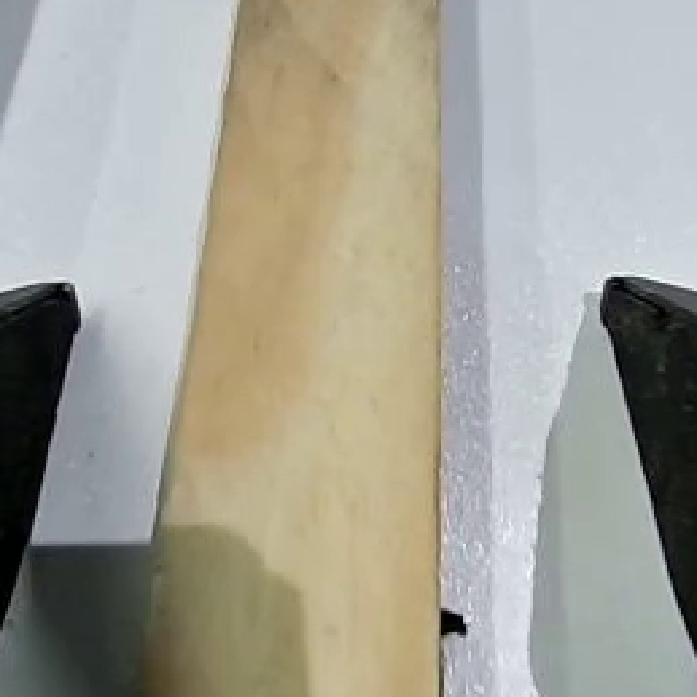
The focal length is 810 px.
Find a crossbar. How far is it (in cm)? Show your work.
Location: (324, 251)
Opposite edges: (201, 258), (441, 266)
Size in pixels = √((441 − 201)² + (266 − 258)²) = 240 px
True size ≈ 2.6 cm
Depth = focal length × true size ÷ size in pixels = 810 × 2.6 ÷ 240 = 8.8 cm
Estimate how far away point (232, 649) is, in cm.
7.2
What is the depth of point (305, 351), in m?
0.085
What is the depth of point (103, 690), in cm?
8.4
